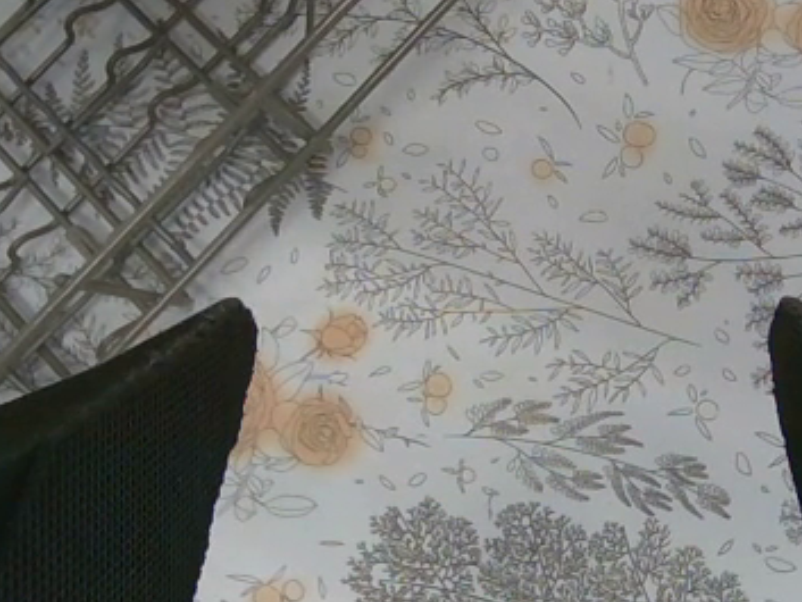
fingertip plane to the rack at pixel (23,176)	0.168 m
